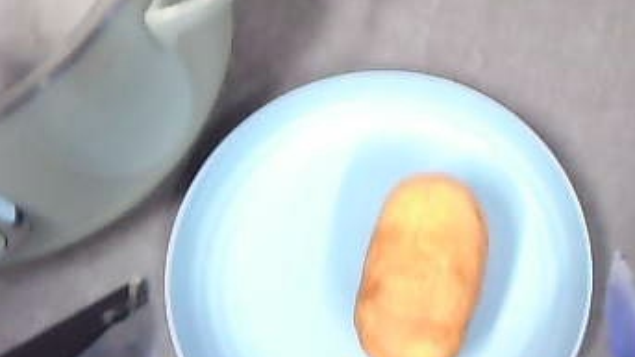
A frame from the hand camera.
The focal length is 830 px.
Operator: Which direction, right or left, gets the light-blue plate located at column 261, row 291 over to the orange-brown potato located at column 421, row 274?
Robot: right
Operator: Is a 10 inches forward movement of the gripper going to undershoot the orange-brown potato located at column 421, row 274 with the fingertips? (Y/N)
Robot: N
